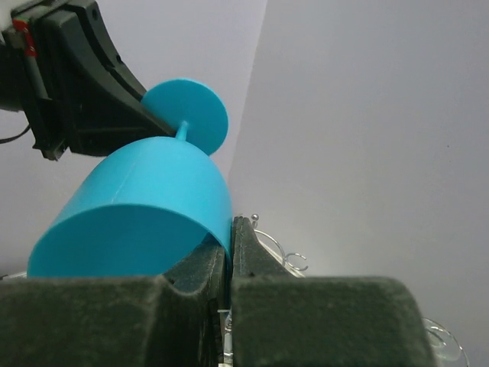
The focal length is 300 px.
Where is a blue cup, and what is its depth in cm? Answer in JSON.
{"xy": [148, 204], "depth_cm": 10.0}
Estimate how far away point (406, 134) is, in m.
0.649
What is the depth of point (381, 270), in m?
0.733
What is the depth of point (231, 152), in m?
1.034
